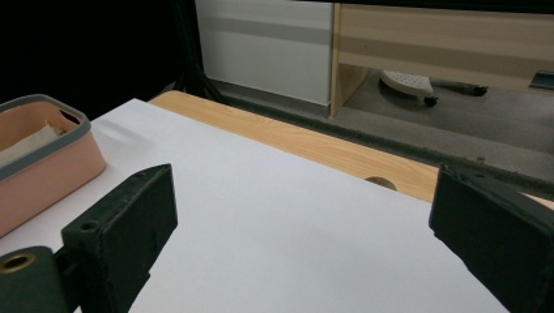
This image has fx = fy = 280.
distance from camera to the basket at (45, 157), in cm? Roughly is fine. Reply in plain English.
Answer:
Looks like 36 cm.
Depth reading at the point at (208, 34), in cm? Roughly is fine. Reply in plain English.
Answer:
172 cm, roughly.
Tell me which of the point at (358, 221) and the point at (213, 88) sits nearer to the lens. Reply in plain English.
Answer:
The point at (358, 221), I think.
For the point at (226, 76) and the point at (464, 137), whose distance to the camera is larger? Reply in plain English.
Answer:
The point at (226, 76) is further away.
